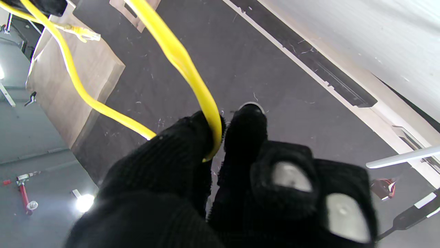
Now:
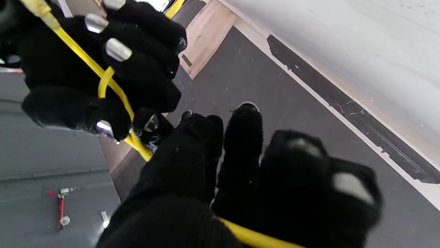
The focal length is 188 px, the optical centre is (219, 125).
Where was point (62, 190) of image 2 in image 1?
[20, 177]
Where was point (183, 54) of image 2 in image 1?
[124, 3]
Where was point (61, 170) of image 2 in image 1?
[12, 156]
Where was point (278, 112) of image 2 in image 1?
[235, 59]
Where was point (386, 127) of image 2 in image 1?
[332, 63]
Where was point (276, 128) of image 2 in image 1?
[235, 76]
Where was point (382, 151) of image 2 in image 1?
[328, 84]
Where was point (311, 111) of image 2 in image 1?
[267, 54]
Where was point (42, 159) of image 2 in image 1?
out of view
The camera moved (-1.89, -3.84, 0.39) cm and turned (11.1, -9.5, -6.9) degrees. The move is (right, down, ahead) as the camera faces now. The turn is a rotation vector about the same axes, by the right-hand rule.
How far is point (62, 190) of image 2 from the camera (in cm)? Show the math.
Match in image 1: (20, 177)
Lens distortion: small
With the camera's turn undone = (20, 177) rotated by (-11.1, 9.5, 6.9) degrees = (62, 187)
Parallax in y = 187 - 190 = -3 px, too small to triangulate
Depth by eye: about 176.0 cm
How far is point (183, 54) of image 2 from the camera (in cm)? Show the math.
Match in image 1: (124, 3)
Lens distortion: small
With the camera's turn undone = (124, 3) rotated by (-11.1, 9.5, 6.9) degrees = (178, 48)
Parallax in y = 48 - 54 = -6 px, too small to triangulate
Depth by eye: about 88.6 cm
